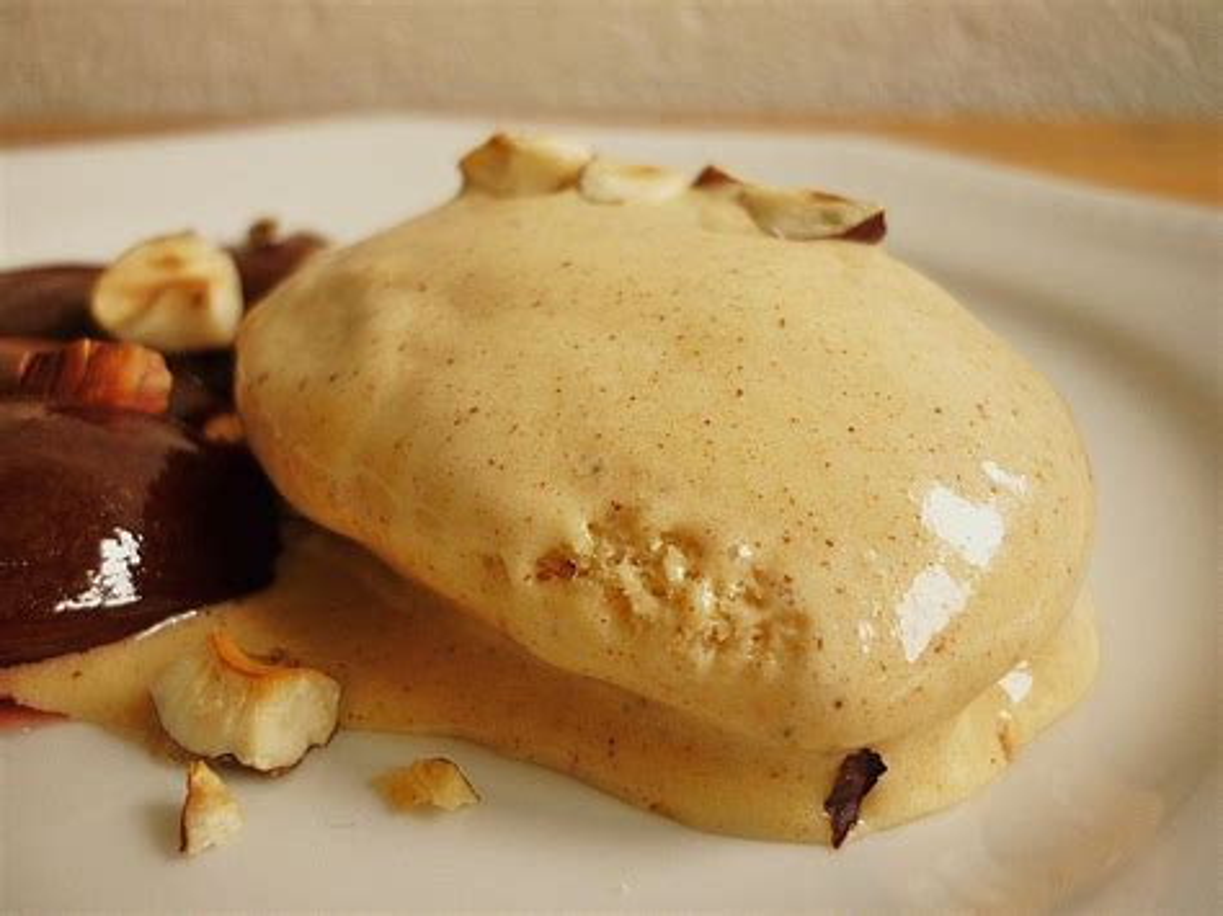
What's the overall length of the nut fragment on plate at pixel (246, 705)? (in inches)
Approximately 0.5 inches

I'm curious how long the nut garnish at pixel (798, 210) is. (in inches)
Approximately 0.6 inches

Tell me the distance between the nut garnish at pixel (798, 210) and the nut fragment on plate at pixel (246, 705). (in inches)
Approximately 2.1 inches

